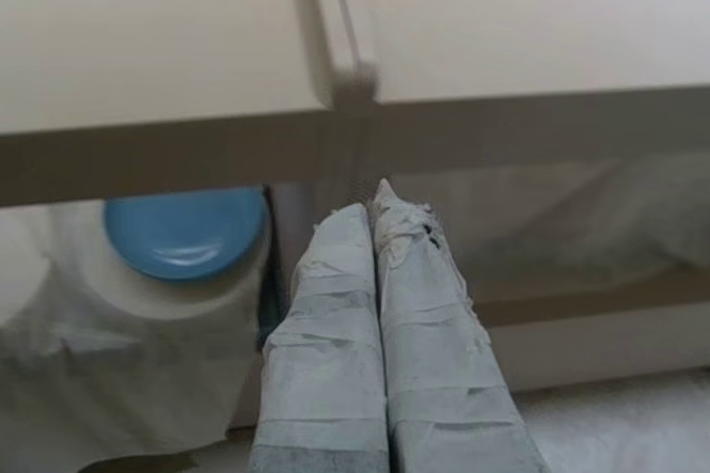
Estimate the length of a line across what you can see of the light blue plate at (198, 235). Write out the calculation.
Actual size: about 18.3 cm
Endpoints: (111, 243), (262, 230)
Apparent size = sqrt((262 - 111)^2 + (243 - 230)^2) = 152 px
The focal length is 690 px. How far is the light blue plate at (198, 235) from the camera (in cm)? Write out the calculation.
Depth = focal length * actual size / apparent size = 690 * 18.3 / 152 = 83.1 cm
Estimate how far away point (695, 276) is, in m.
1.029
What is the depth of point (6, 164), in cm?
44.9
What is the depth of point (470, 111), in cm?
48.0
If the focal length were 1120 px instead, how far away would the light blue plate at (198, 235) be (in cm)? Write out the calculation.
Depth = focal length * actual size / apparent size = 1120 * 18.3 / 152 = 134.8 cm
